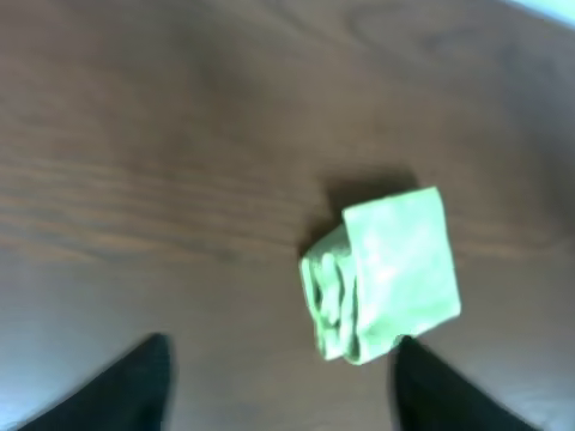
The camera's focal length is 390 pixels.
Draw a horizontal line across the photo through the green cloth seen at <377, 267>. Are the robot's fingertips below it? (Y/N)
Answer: Y
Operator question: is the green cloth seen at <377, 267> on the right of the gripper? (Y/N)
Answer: Y
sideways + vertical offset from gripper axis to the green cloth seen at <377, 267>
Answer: right by 3.2 in, then down by 4.0 in
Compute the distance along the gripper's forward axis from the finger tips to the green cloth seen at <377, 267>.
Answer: 7.5 in
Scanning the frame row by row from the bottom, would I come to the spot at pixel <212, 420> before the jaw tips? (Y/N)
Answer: Y
